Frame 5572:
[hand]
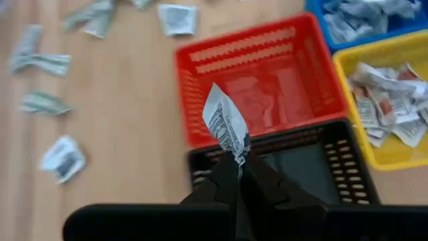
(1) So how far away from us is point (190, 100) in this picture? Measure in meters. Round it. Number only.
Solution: 0.23
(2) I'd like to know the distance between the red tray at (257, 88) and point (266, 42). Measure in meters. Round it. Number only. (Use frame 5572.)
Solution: 0.05
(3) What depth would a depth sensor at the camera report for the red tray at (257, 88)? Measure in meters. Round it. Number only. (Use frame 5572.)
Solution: 0.27
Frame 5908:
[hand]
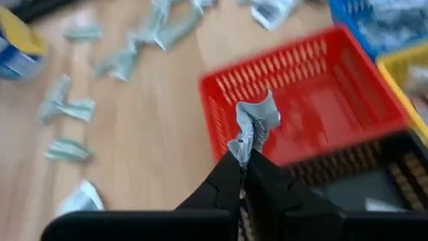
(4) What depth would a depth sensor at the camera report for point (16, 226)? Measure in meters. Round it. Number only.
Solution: 0.32
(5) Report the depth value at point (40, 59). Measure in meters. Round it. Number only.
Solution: 0.45
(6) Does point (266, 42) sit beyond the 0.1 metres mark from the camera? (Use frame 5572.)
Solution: Yes
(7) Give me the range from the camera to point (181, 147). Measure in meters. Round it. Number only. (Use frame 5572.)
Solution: 0.27
